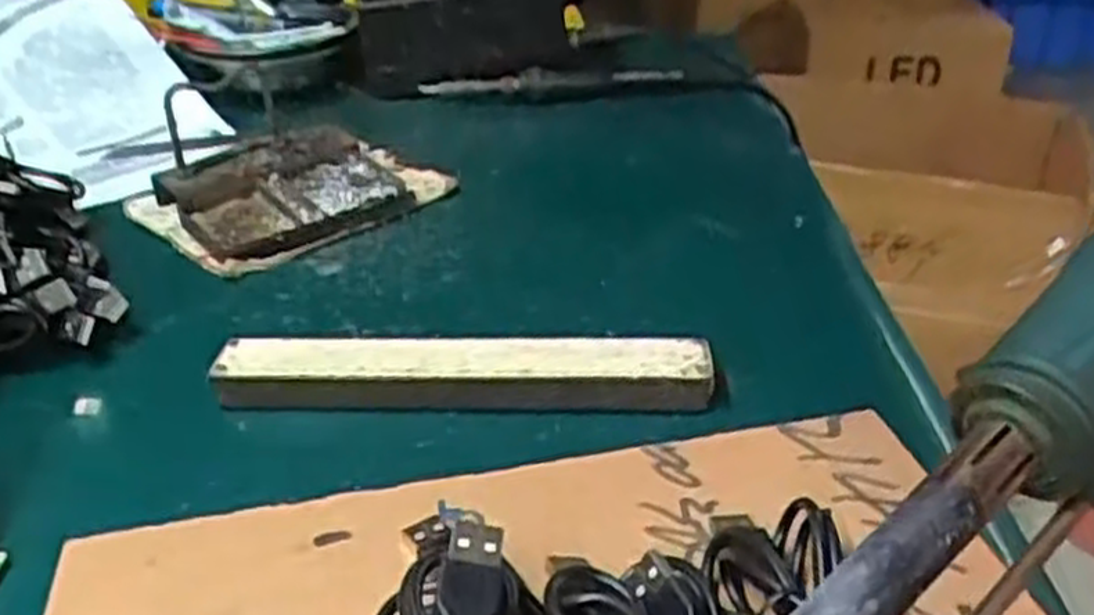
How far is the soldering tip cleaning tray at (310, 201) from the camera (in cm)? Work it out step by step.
Opposite edges: (123, 212), (458, 182)
True span ≈ 18.7 cm
Span in pixels = √((458 - 123)² + (212 - 182)²) = 336 px
Focal length ≈ 1050 px
Depth = focal length · true span / span in pixels = 1050 · 18.7 / 336 = 58.4 cm
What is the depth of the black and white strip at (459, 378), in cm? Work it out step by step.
Opposite edges: (208, 372), (714, 372)
True span ≈ 20.4 cm
Span in pixels = 714 - 208 = 506 px
Depth = focal length · true span / span in pixels = 1050 · 20.4 / 506 = 42.3 cm
